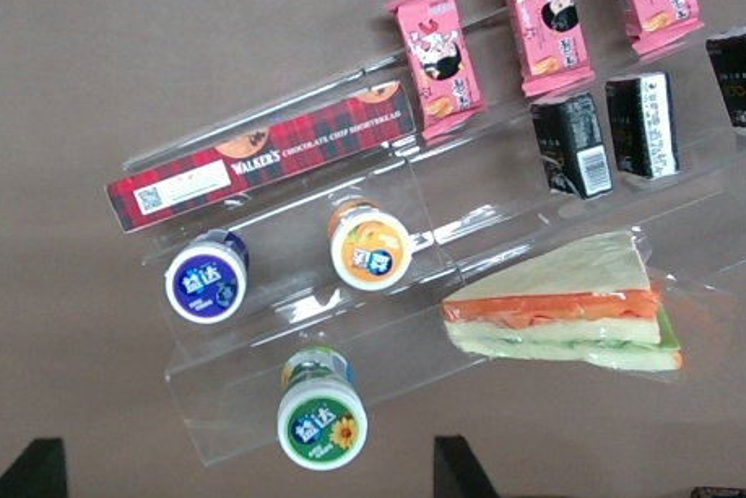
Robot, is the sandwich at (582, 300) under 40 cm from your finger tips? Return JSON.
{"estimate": true}
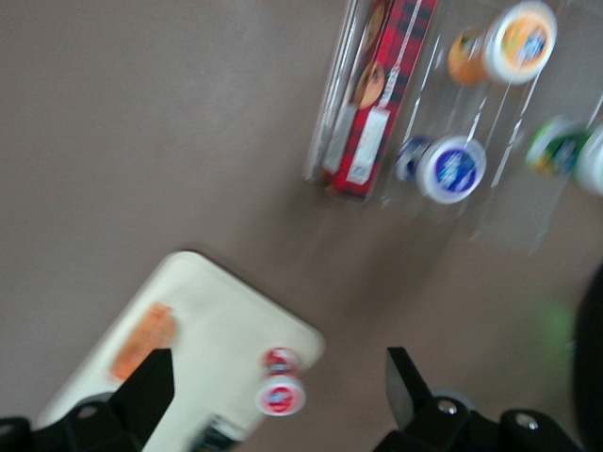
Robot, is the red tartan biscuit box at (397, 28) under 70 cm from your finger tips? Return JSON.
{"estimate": true}
